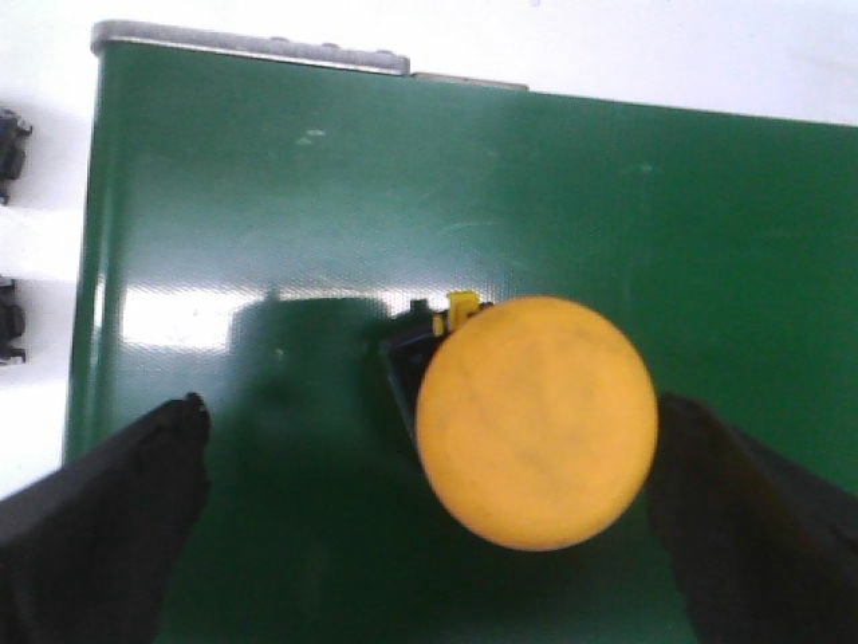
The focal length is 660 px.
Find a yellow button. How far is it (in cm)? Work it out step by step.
Location: (538, 419)
Opposite edges: (536, 297), (536, 549)
Size in pixels = 549 − 297 = 252 px
Real size ≈ 4.0 cm
Depth = focal length × real size / size in pixels = 660 × 4.0 / 252 = 10.5 cm
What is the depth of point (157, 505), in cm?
10.0
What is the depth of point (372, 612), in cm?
16.7
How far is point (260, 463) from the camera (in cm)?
16.5
